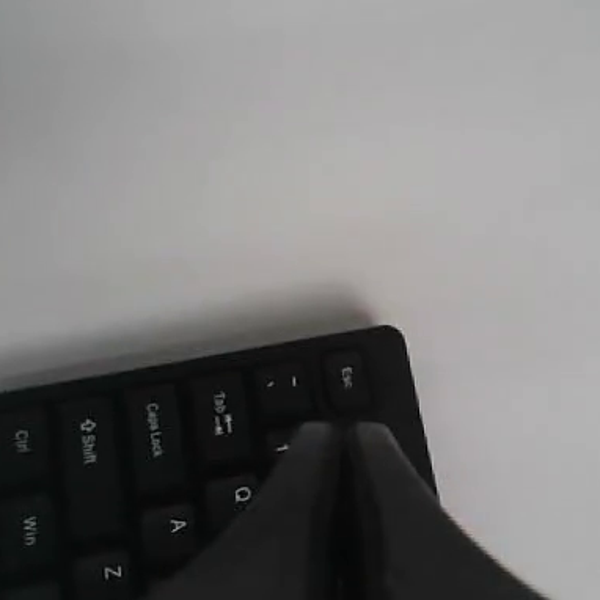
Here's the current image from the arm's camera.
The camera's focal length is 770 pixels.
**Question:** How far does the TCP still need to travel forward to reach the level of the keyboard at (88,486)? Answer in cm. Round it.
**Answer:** Around 9 centimetres

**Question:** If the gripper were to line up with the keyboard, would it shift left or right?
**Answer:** Left

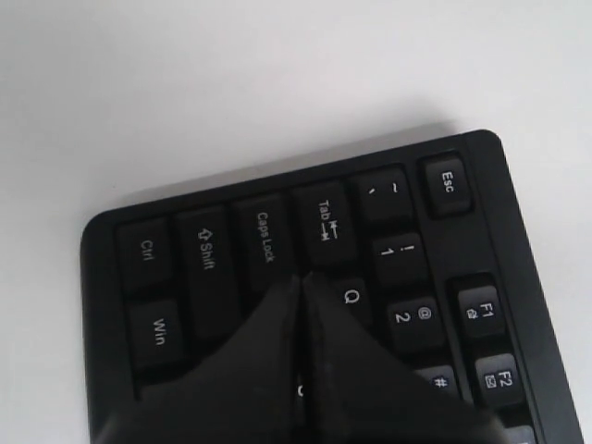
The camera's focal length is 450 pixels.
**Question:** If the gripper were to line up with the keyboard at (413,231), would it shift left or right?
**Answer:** Right

